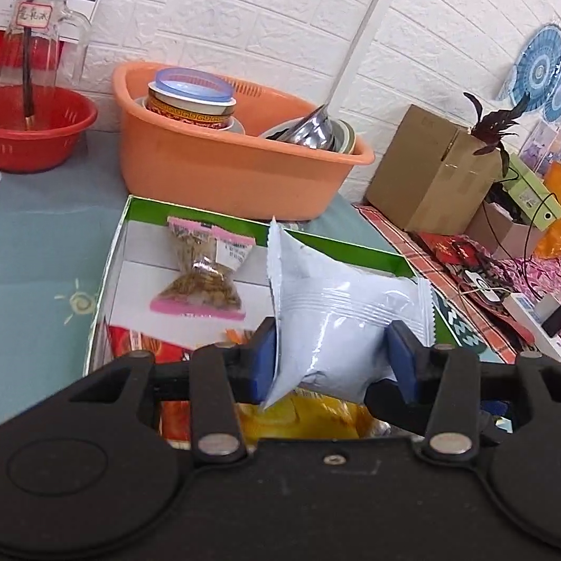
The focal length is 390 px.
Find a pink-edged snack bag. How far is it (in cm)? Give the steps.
Position in the image: (208, 252)
Endpoints: (196, 316), (214, 226)
Size in the image = √((214 - 196)² + (316 - 226)²) = 92 px
Real size ≈ 7.5 cm
Depth = focal length · real size / size in the image = 390 · 7.5 / 92 = 31.8 cm
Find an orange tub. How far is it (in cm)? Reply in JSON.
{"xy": [244, 176], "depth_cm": 39.9}
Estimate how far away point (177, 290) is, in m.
0.285
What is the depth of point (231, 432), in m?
0.062
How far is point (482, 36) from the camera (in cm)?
79.9
